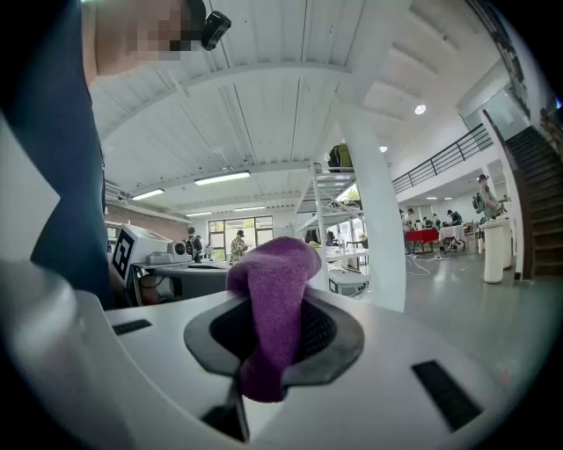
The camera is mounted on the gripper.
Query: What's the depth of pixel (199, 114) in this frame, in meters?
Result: 1.31 m
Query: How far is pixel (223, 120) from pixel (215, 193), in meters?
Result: 2.86 m
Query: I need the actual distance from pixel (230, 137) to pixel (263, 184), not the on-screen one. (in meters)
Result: 1.93 m
